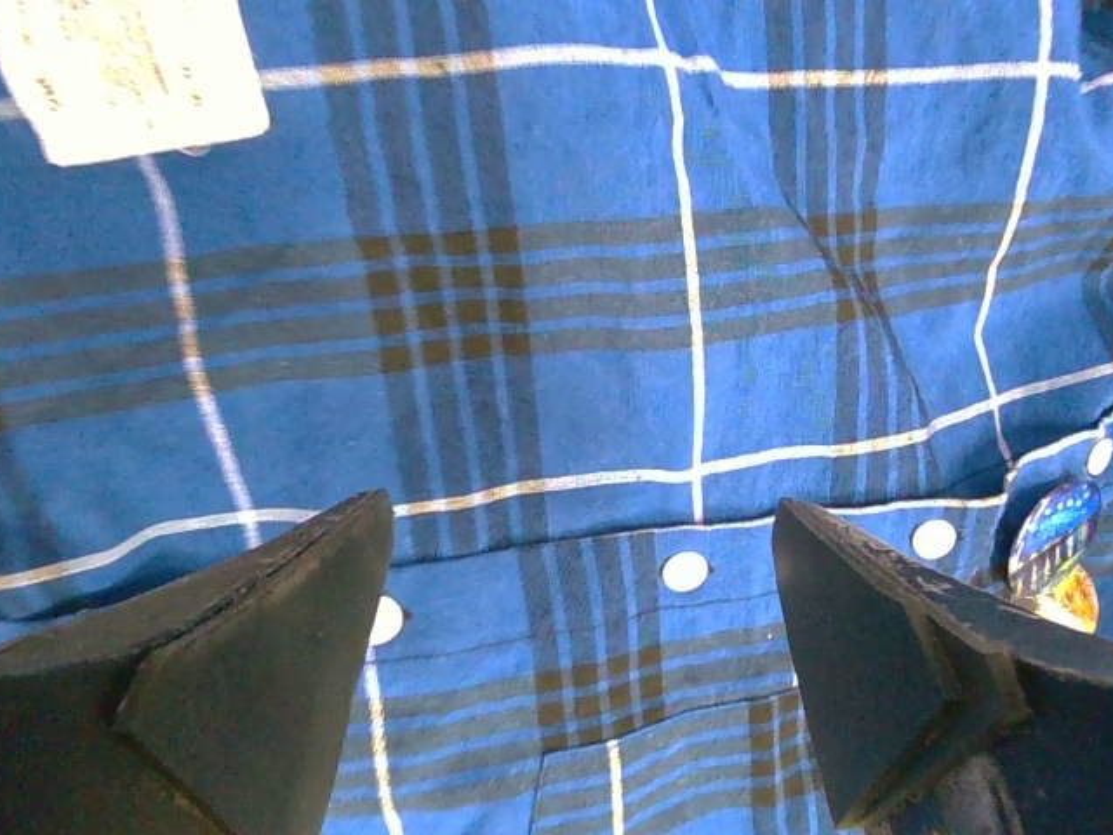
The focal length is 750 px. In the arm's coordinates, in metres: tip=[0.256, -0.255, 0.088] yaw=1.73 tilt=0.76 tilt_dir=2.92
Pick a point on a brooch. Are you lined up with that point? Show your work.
Brooch: at (1058, 554)
Spot straight below the gripper: (519, 466)
Error right in the picture ≈ 0.181 m
Error up in the picture ≈ -0.041 m
Picture right, in the arm's axes = (cos(yaw), sin(yaw)) = (cos(1.73), sin(1.73)) = (-0.159, 0.987)
Picture up, in the arm's axes = (-sin(yaw), cos(yaw)) = (-0.987, -0.159)
Move = error right * picture right + error up * picture up = 0.181 * (-0.159, 0.987) + (-0.041) * (-0.987, -0.159) = (0.012, 0.185) m
New position = tip + move = (0.256, -0.255) + (0.012, 0.185) = (0.268, -0.070) m
Distance to move = sqrt(0.012^2 + 0.185^2) = 0.185 m
Lined up (within 0.02 m)? 0.185 >= 0.02, so no
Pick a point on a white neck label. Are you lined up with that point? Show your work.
White neck label: at (126, 72)
Spot straight below the gripper: (519, 466)
Error right in the picture ≈ -0.084 m
Error up in the picture ≈ 0.091 m
Picture right, in the arm's axes = (cos(yaw), sin(yaw)) = (cos(1.73), sin(1.73)) = (-0.159, 0.987)
Picture up, in the arm's axes = (-sin(yaw), cos(yaw)) = (-0.987, -0.159)
Move = error right * picture right + error up * picture up = -0.084 * (-0.159, 0.987) + 0.091 * (-0.987, -0.159) = (-0.076, -0.097) m
New position = tip + move = (0.256, -0.255) + (-0.076, -0.097) = (0.180, -0.352) m
Distance to move = sqrt((-0.076)^2 + (-0.097)^2) = 0.123 m
Lined up (within 0.02 m)? 0.123 >= 0.02, so no
